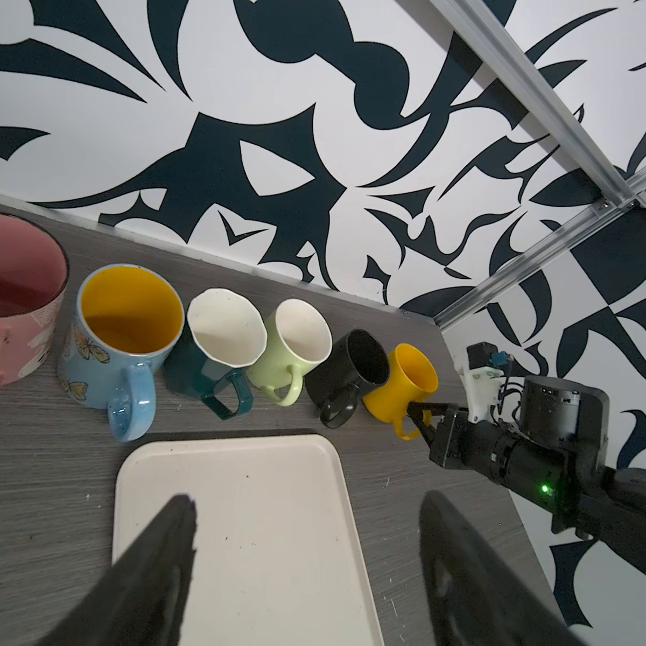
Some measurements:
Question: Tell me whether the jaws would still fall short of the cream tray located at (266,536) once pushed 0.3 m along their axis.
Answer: no

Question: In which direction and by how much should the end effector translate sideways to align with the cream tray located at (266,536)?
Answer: left 0.037 m

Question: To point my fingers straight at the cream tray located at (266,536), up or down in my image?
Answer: down

